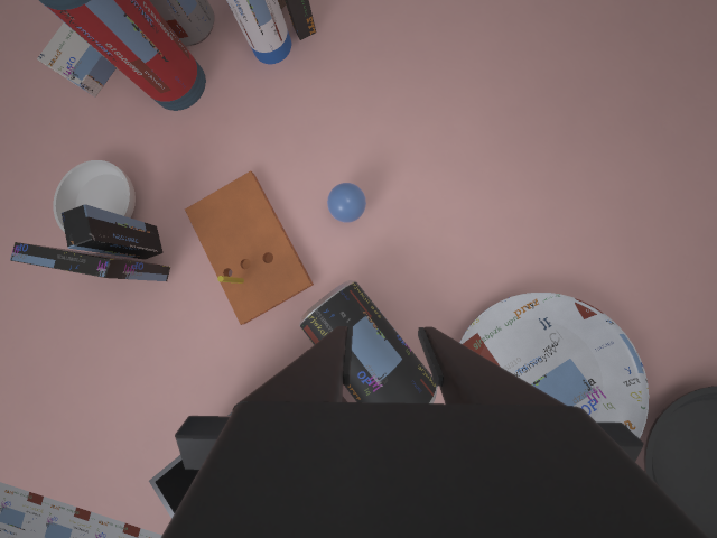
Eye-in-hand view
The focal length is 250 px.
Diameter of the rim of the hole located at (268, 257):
0.012 m
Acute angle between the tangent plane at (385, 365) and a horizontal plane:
19 degrees
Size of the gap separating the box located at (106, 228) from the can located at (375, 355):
0.188 m
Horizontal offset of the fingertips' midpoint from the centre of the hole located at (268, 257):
0.132 m
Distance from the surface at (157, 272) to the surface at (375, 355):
0.250 m
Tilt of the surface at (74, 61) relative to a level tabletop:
0 degrees
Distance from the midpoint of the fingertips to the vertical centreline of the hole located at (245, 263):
0.153 m
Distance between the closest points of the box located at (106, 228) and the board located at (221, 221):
0.043 m
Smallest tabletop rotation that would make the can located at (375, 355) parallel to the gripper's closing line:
51 degrees
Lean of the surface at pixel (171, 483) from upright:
0 degrees
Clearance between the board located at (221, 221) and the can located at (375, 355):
0.025 m
